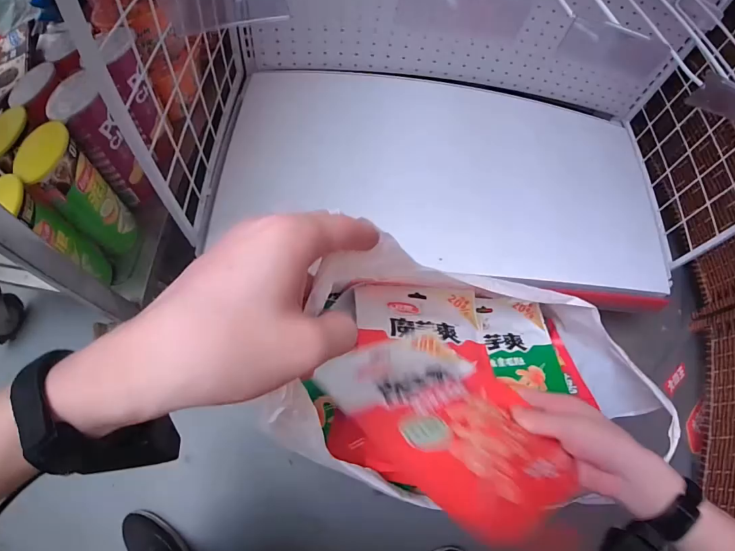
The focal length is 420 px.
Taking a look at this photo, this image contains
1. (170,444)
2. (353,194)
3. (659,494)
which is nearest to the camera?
(170,444)

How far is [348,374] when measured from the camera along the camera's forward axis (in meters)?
0.37

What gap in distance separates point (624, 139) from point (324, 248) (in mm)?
749

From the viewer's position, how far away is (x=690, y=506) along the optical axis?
22.0cm

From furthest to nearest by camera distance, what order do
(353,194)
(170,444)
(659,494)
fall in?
(353,194) → (659,494) → (170,444)

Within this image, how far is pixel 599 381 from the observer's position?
45.3cm

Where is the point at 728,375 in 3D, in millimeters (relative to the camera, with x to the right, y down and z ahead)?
(692, 175, 551)

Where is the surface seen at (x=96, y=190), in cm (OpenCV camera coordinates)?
(-29.9, -10.0, 37.8)

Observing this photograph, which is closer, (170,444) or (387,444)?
(170,444)

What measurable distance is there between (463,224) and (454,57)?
29.0 centimetres

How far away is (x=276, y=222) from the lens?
0.541 ft

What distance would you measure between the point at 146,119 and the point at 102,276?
0.20 metres

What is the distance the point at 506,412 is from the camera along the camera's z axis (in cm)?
32.3

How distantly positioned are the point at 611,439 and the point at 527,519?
11.4 centimetres

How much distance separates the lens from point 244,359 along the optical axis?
14.5 centimetres

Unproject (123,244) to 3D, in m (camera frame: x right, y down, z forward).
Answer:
(-0.321, -0.047, 0.477)

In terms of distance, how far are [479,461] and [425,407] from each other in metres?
0.07

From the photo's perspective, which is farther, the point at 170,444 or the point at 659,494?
the point at 659,494

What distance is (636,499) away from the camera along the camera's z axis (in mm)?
249

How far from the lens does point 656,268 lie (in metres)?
0.54

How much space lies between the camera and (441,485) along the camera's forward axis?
24.0 cm

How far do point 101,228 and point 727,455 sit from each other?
3.478ft
